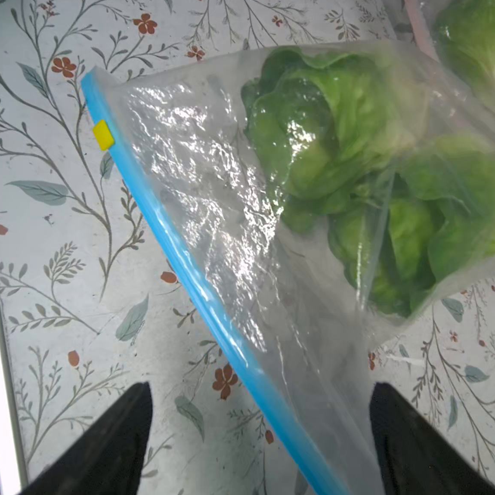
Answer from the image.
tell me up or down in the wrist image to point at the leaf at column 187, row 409 down
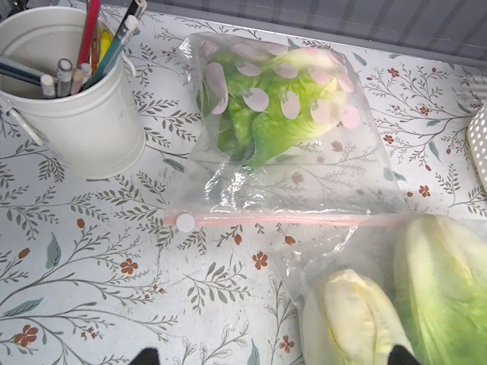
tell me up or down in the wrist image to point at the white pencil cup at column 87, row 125 up
